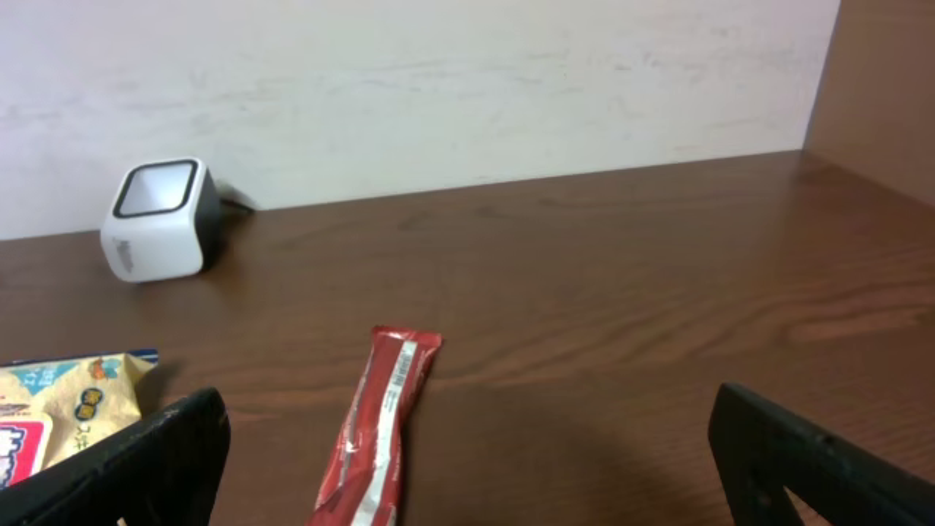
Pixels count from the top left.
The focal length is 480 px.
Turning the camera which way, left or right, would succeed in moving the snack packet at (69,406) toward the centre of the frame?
left
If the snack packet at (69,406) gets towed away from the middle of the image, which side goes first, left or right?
left
